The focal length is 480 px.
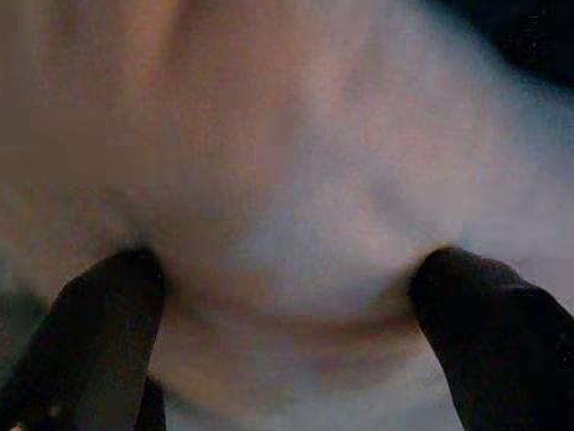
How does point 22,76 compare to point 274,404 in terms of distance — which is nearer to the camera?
point 22,76

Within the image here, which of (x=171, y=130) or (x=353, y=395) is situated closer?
(x=171, y=130)

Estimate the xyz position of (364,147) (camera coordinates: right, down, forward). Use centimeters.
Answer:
(1.2, -1.1, 7.7)

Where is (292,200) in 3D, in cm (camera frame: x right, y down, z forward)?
(0.1, -0.2, 7.6)

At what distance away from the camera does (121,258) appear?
3.37 inches

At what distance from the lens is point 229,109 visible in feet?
0.24

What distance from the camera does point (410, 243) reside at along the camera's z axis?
90 millimetres

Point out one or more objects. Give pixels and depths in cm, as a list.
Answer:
- pillow [268, 157]: 7.3 cm

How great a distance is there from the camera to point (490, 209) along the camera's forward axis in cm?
9.6

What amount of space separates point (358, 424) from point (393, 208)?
0.06m

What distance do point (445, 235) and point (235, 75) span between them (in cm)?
5.1

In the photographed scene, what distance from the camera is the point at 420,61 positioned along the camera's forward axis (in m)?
0.08

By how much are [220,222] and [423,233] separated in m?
0.04

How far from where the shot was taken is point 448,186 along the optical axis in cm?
8.9

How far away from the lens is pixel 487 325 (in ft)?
0.24

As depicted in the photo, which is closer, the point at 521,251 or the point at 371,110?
the point at 371,110

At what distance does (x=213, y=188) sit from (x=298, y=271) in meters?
0.02

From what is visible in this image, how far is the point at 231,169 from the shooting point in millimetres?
74
